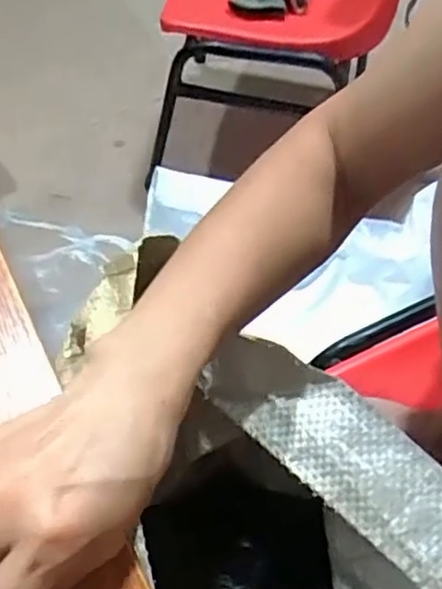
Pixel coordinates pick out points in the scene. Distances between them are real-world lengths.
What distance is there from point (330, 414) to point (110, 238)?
605 millimetres

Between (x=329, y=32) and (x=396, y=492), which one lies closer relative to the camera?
(x=396, y=492)

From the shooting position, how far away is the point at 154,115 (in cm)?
142.9

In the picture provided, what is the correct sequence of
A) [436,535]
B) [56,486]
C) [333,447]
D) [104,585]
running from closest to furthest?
[56,486], [104,585], [436,535], [333,447]

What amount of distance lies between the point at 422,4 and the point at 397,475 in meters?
0.89

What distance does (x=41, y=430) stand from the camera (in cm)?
24.6

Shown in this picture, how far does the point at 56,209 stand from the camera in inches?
48.76

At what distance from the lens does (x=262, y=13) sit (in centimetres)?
106.0

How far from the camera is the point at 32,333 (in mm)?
338

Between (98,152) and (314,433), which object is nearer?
(314,433)

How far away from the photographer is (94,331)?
0.38 meters

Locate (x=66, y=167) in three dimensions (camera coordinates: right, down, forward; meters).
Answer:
(-0.299, -0.242, 1.296)

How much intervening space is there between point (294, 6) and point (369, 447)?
34.91 inches

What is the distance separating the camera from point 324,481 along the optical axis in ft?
1.16

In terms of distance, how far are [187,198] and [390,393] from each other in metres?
0.59

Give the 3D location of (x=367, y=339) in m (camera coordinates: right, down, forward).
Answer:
(0.126, 0.040, 0.581)

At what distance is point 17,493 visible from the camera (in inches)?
8.54

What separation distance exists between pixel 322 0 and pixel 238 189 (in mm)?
838

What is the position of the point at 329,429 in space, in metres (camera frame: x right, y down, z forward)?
(0.059, 0.074, 0.360)

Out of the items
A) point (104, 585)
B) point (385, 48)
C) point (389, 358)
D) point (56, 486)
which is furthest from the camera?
point (385, 48)

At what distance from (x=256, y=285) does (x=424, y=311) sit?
0.31 metres

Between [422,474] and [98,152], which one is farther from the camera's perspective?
[98,152]

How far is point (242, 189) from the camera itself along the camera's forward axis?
35.7 centimetres
